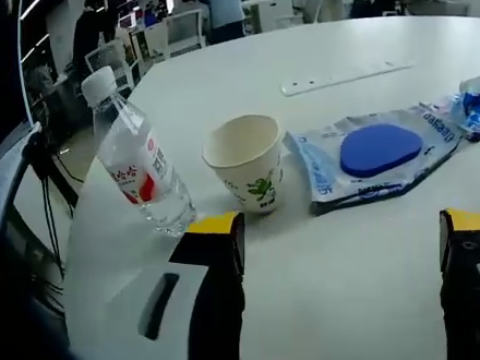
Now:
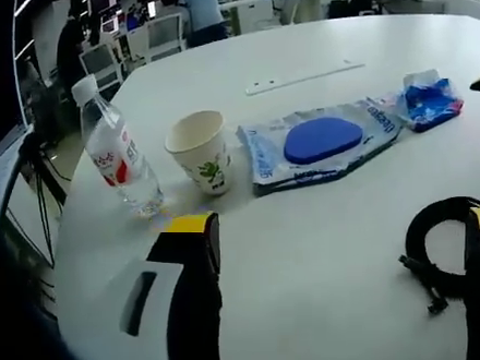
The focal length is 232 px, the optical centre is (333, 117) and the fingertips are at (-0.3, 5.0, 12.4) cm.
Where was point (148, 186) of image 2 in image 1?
[179, 202]
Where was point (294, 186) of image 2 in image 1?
[356, 202]
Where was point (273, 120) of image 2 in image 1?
[324, 126]
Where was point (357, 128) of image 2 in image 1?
[416, 136]
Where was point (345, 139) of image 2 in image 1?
[406, 149]
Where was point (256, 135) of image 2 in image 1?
[307, 143]
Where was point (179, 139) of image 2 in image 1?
[222, 149]
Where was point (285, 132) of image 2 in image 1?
[339, 140]
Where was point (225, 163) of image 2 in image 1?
[277, 178]
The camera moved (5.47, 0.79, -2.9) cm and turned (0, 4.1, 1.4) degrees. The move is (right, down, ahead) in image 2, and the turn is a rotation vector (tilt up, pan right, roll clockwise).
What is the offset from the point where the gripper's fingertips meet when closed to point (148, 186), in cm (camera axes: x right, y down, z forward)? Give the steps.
Same point in image 1: (179, 202)
Lens distortion: too large to triangulate
Depth: about 19.6 cm
Right of the camera: about -21.6 cm
Down from the camera: about 8.0 cm
Offset = (right, down, depth) - fingertips = (-21.6, 8.0, 19.6) - (-0.3, 5.0, 12.4) = (-21.3, 3.0, 7.2) cm
Is that point where the fingertips would close? no
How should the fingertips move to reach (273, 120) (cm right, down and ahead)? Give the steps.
Same point in image 1: (324, 126)
Lens distortion: small
Without the rotation = (324, 126) rotated by (0, -4.1, -1.4) degrees = (308, 126)
Shift in x = 308 - 273 = 35 px
Pixels from centre = 308 - 333 = -25 px
Depth = (focal length * move right - pixels from centre * move ahead) / shift = (232 * 5.47 - (-25) * (-2.9)) / 35 = (1269.04 - 72.5) / 35 = 1196.54 / 35 = 34.2 cm
Right of the camera: about -9.2 cm
Down from the camera: about 0.5 cm
Offset = (right, down, depth) - fingertips = (-9.2, 0.5, 34.2) - (-0.3, 5.0, 12.4) = (-8.9, -4.5, 21.8) cm
Is that point where the fingertips would close? no
